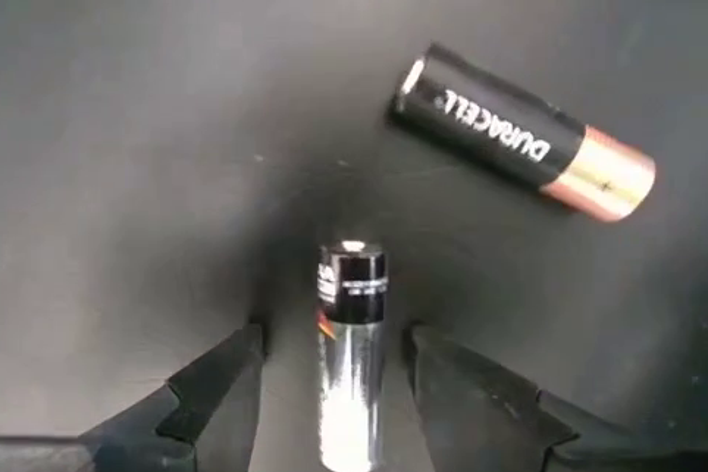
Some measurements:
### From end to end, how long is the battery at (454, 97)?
approx. 5.0 centimetres

